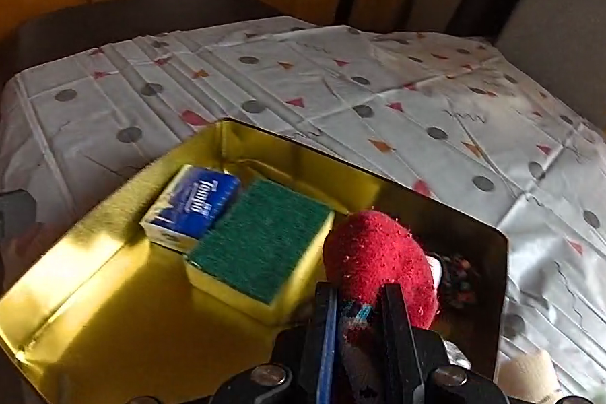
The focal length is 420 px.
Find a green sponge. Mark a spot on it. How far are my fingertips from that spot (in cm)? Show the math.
Where the fingertips would meet: pixel (358, 300), depth: about 12.9 cm
Green sponge: pixel (258, 261), depth: about 26.9 cm
Ahead = object depth - fingertip depth = 26.9 - 12.9 = 14.0 cm
Right of the fingertips: about -6.5 cm
Down from the fingertips: about 1.4 cm
Straight-line distance = sqrt(ahead^2 + right^2 + down^2) = sqrt(14.0^2 + (-6.5)^2 + 1.4^2) = 15.5 cm
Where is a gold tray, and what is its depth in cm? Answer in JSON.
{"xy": [106, 322], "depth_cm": 23.4}
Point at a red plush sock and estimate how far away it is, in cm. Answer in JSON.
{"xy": [371, 252], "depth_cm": 12.7}
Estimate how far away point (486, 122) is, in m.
0.588
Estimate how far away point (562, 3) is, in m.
0.881
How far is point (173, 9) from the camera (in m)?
0.706
